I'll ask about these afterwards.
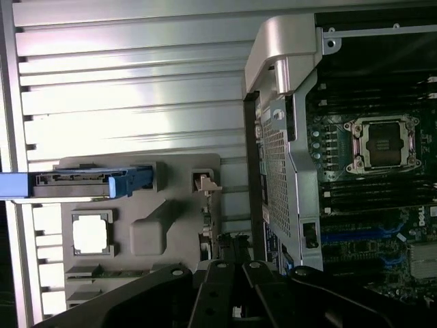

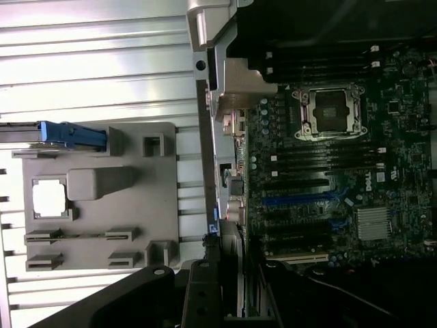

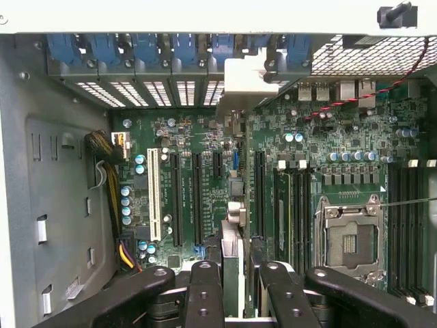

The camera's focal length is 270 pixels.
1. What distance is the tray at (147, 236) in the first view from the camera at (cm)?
22.7 centimetres.
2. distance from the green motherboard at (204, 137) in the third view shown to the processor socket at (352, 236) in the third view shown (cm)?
18.3 centimetres.
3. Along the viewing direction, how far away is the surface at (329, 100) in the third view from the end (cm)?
34.4 centimetres.
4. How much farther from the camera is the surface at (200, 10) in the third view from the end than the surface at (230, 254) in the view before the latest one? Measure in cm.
22.4 centimetres.
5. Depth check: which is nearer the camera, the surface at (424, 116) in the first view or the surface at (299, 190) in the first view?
The surface at (299, 190) in the first view.
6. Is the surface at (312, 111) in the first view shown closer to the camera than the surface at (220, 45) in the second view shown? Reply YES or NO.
NO.
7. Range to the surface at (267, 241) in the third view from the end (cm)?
35.9 centimetres.
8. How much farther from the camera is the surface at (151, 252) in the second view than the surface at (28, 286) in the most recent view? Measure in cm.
23.6 centimetres.
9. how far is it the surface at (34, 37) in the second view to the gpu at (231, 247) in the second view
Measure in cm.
42.8 centimetres.
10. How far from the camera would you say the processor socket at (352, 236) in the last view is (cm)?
27.8 centimetres.
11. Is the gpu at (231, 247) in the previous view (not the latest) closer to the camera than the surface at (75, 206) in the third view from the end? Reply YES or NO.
YES.
